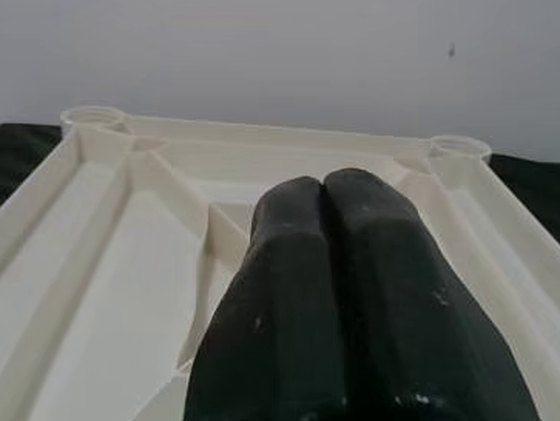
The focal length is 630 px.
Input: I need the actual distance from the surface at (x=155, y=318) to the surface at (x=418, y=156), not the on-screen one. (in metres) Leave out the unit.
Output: 0.315
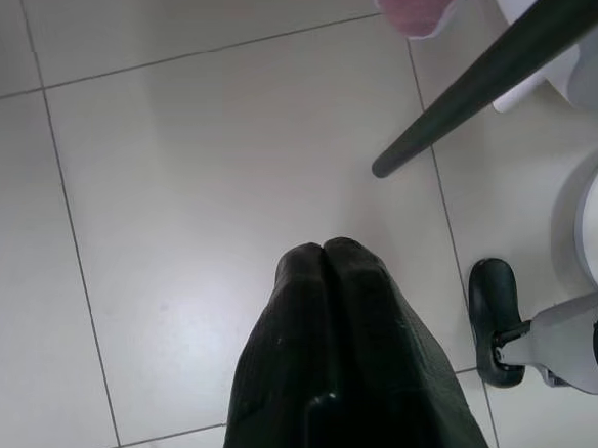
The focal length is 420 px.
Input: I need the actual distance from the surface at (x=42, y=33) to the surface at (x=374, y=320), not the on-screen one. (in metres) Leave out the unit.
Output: 0.800
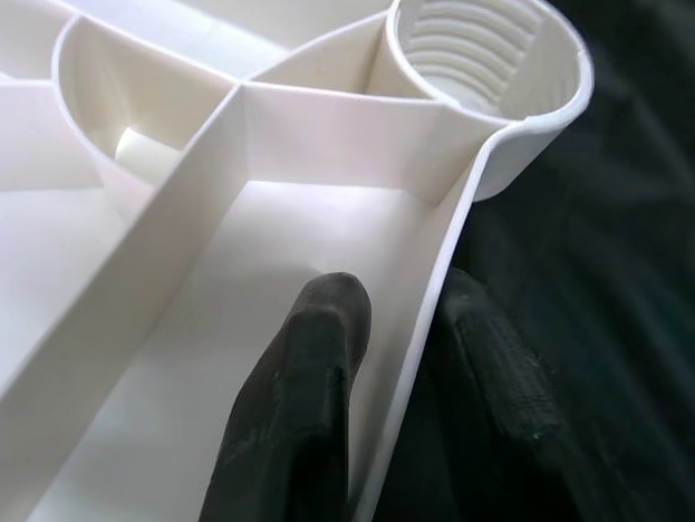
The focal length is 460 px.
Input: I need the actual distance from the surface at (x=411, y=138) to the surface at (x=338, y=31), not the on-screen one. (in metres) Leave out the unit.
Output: 0.038
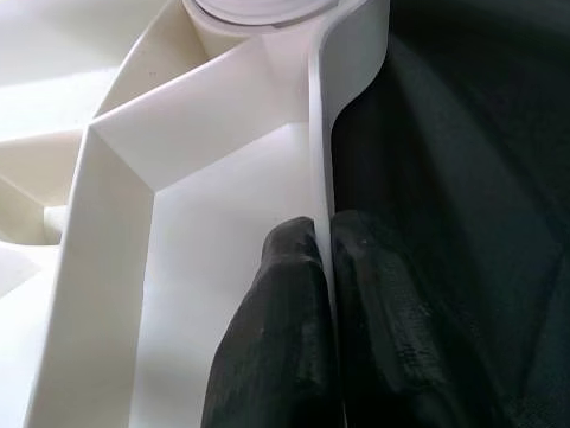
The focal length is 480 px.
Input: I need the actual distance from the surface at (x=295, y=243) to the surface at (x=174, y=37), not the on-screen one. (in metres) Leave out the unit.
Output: 0.106
